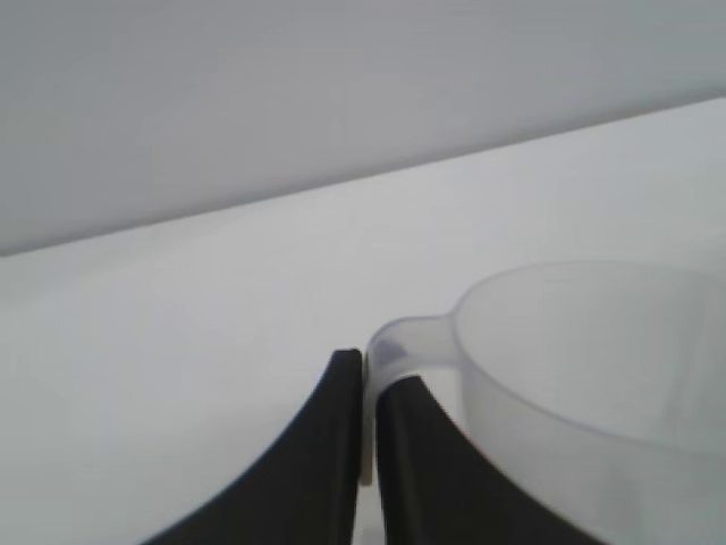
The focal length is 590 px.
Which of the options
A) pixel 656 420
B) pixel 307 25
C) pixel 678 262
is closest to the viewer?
pixel 656 420

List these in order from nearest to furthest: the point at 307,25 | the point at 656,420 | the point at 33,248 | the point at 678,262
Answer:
1. the point at 656,420
2. the point at 678,262
3. the point at 307,25
4. the point at 33,248

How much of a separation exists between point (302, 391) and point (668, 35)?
288mm

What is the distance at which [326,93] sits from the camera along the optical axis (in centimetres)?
32.9

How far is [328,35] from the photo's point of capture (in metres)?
0.31

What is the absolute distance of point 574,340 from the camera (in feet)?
0.76

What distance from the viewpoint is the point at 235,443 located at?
224mm

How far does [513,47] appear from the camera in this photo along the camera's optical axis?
33.0cm

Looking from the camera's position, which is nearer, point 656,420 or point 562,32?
point 656,420

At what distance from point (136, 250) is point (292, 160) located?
10.5 cm

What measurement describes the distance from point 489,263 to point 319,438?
0.676 feet

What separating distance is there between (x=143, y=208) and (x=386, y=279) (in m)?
0.17

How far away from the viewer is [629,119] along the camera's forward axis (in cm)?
36.3

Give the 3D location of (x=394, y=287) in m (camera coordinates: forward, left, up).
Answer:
(0.278, -0.011, -0.015)

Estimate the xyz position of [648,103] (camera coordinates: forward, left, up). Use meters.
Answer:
(0.365, -0.172, 0.095)

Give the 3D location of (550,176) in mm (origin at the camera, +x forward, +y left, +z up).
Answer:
(329, -101, 45)

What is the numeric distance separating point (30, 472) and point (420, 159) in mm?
259

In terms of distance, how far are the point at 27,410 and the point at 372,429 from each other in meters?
0.21

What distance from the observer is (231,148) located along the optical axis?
34.1 cm

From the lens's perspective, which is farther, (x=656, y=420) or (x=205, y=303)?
(x=205, y=303)

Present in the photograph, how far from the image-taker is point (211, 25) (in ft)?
0.96

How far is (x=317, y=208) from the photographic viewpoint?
34.6 cm

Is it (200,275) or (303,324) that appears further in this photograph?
(200,275)
